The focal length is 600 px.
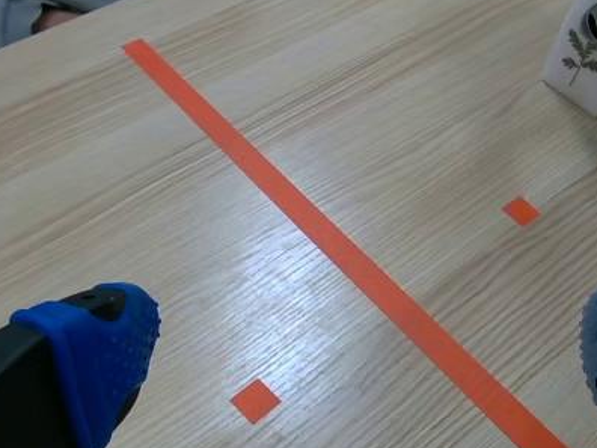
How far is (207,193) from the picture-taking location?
413 millimetres

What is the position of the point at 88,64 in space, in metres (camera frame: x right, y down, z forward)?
(-0.172, -0.130, 0.508)

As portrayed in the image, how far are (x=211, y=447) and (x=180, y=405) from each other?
0.03 m

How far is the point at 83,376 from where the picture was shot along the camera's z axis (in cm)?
9.0

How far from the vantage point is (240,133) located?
1.474 ft

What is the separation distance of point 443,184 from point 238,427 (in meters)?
0.22

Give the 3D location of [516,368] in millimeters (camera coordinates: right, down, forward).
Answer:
(123, 81, 322)

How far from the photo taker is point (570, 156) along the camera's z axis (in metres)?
0.43

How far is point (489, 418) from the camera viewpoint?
30.4cm

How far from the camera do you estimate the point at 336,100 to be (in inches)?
18.53

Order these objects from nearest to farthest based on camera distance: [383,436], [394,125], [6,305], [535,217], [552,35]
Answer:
1. [383,436]
2. [6,305]
3. [535,217]
4. [394,125]
5. [552,35]

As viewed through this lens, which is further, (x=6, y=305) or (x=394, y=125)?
(x=394, y=125)

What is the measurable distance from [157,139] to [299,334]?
7.68 inches

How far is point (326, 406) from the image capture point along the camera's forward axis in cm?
31.2

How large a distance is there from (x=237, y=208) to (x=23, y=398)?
32.7 cm

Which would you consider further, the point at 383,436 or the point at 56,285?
the point at 56,285

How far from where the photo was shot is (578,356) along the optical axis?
12.77 inches

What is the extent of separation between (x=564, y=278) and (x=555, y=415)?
0.09 m

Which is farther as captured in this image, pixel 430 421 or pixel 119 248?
pixel 119 248

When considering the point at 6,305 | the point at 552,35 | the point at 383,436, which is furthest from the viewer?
the point at 552,35

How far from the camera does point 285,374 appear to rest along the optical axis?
1.067 feet

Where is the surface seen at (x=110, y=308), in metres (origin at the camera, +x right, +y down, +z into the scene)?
(-0.031, 0.014, 0.097)

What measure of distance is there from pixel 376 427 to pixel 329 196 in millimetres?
165
